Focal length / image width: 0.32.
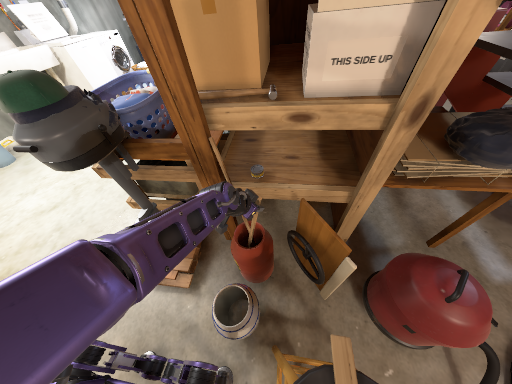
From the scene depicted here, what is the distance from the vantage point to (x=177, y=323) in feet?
3.419

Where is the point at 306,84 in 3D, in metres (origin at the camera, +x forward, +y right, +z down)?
(0.593, 0.166, -0.353)

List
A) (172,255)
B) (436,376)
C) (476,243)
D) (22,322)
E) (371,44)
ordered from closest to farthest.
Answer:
(22,322) < (172,255) < (371,44) < (436,376) < (476,243)

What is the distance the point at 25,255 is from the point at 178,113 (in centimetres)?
190.0

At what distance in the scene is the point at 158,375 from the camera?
717 mm

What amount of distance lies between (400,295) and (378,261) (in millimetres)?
490

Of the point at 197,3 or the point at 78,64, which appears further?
the point at 78,64

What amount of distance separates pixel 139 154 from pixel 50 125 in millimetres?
342

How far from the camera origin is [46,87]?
57.6 centimetres

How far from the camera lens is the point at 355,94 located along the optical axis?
595mm

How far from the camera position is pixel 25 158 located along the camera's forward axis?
237.8 centimetres

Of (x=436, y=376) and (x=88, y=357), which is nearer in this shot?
(x=88, y=357)

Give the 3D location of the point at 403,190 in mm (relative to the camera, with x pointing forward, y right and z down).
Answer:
(1523, 1243, -13)

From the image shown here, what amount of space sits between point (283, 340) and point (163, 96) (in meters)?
1.236

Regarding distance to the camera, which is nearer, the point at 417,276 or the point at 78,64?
the point at 417,276

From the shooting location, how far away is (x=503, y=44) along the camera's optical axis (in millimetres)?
819

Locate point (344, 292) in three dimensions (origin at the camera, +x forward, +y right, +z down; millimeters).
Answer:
(1073, 525, 597)

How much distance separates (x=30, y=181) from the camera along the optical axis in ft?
6.702

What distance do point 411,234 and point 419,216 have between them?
19.5cm

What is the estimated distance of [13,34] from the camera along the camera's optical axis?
279.2cm

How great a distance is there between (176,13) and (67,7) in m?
4.813

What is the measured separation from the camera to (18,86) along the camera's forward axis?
1.750ft

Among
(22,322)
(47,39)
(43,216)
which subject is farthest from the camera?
(47,39)
